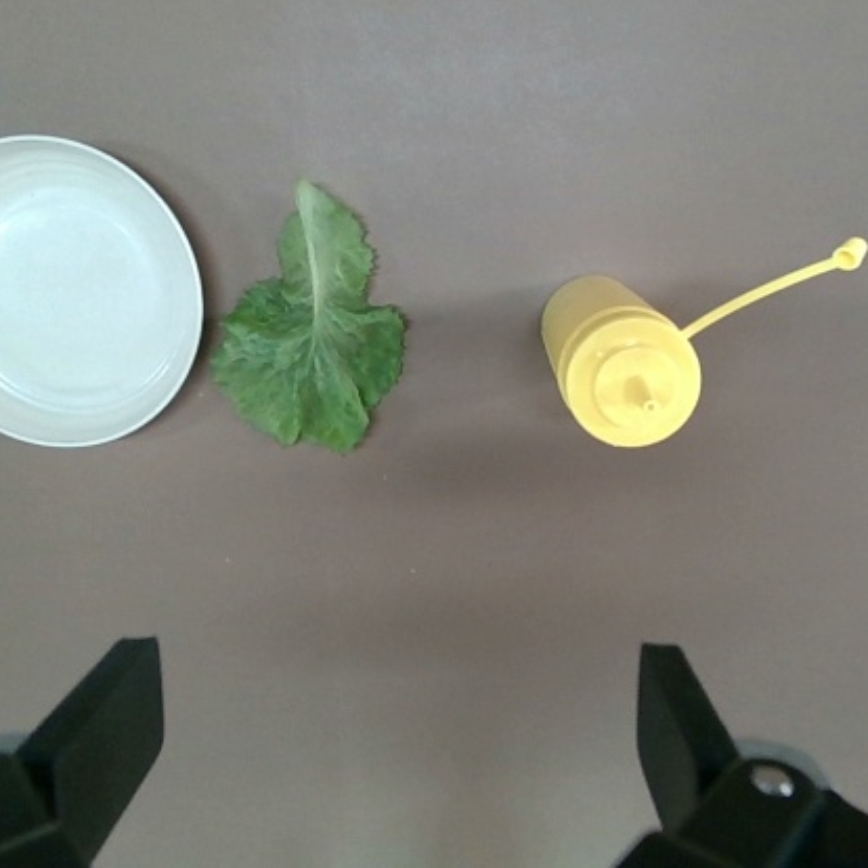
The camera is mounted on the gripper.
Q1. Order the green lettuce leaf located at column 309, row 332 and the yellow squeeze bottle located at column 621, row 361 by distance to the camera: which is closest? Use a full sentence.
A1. Between the green lettuce leaf located at column 309, row 332 and the yellow squeeze bottle located at column 621, row 361, the one more in the foreground is the yellow squeeze bottle.

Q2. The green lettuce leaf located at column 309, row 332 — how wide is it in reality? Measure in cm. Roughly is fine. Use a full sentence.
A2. Measured across, the green lettuce leaf located at column 309, row 332 comes to 11 cm.

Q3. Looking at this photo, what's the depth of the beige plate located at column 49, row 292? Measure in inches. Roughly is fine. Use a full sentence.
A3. The z-distance from the camera to the beige plate located at column 49, row 292 is 21 in.

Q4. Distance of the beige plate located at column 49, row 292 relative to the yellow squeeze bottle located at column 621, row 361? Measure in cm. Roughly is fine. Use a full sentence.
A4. Between the yellow squeeze bottle located at column 621, row 361 and the beige plate located at column 49, row 292, the distance is 38 cm.

